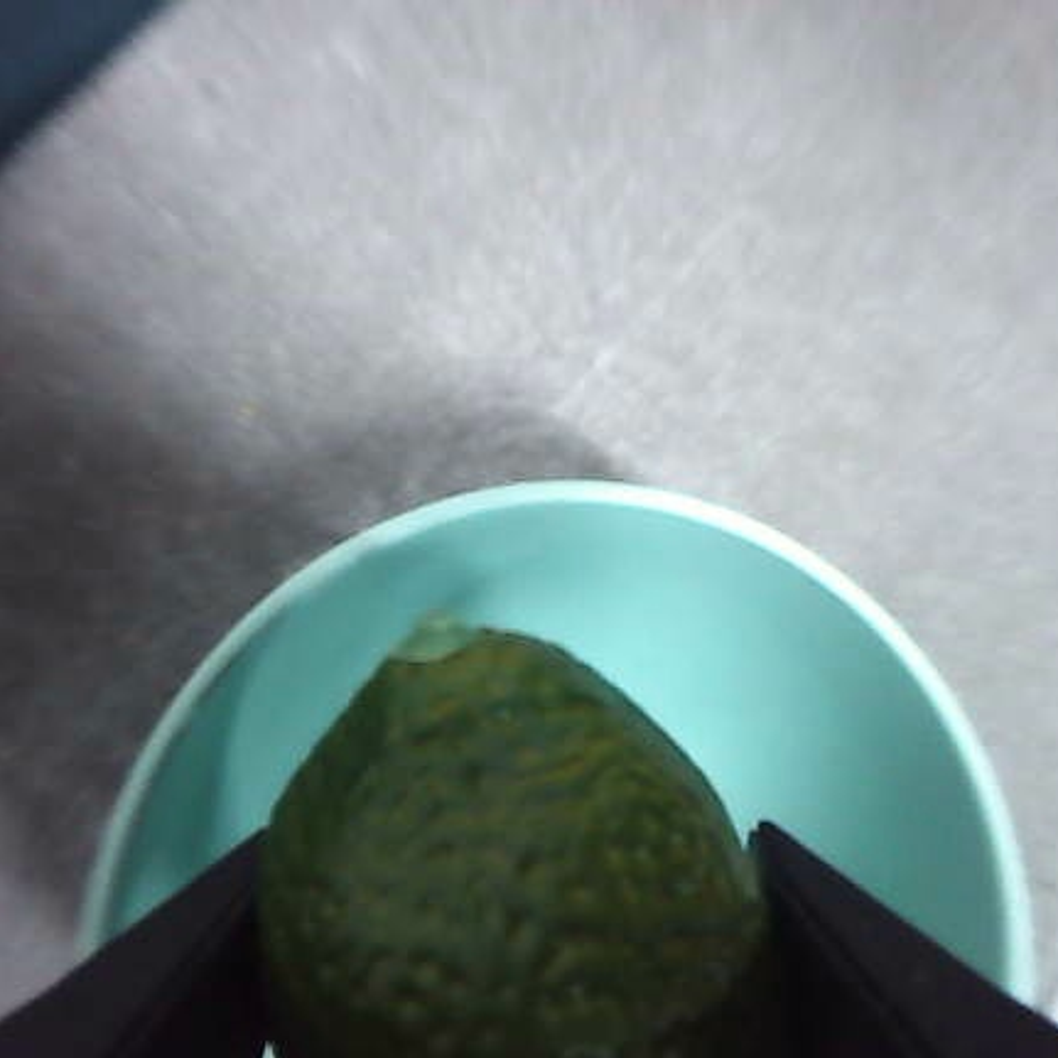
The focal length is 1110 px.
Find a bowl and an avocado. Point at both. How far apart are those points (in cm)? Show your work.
Bowl: pixel (813, 713), depth ≈ 17.0 cm
Avocado: pixel (514, 914), depth ≈ 8.5 cm
Gap across the image ≈ 4.5 cm
Depth gap = 17.0 - 8.5 = 8.5 cm
Straight-line distance = sqrt(gap across the image^2 + depth gap^2) = sqrt(4.5^2 + 8.5^2) = 9.6 cm
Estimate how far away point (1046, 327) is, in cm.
23.4
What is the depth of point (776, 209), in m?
0.222
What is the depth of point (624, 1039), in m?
0.084
